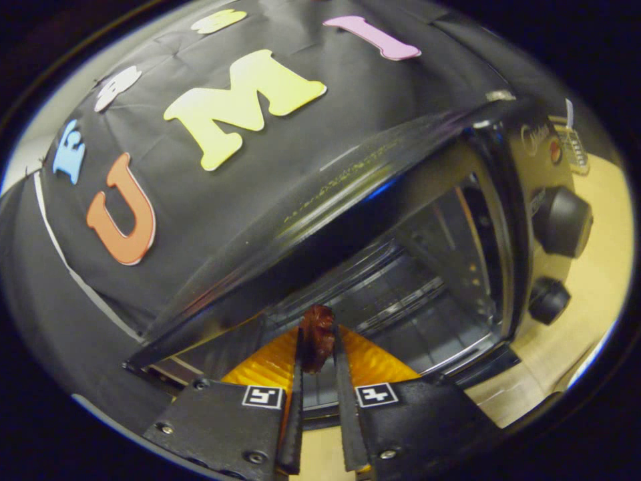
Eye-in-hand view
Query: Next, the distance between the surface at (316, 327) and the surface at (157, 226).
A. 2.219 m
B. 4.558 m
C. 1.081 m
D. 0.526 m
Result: D
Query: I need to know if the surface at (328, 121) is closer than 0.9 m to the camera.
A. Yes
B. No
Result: A
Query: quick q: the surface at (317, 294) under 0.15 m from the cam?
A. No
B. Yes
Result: A
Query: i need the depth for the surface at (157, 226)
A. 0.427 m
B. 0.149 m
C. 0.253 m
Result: A
